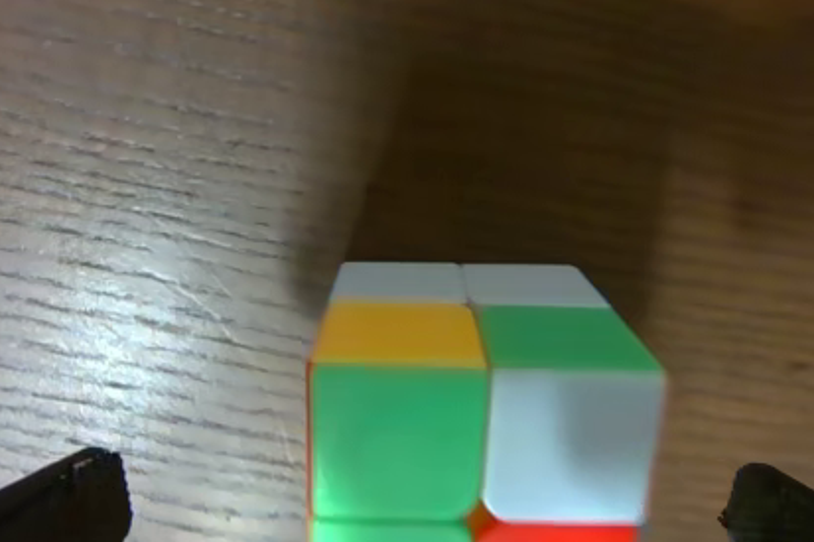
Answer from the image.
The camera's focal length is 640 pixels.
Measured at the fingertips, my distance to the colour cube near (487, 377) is 24 millimeters.
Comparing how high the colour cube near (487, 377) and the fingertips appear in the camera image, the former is higher.
